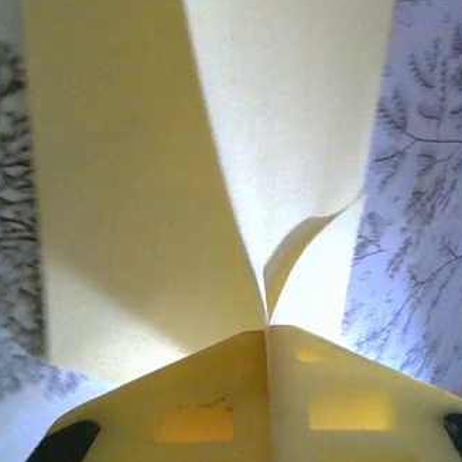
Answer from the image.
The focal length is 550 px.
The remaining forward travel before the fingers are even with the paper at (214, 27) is 1 inch.
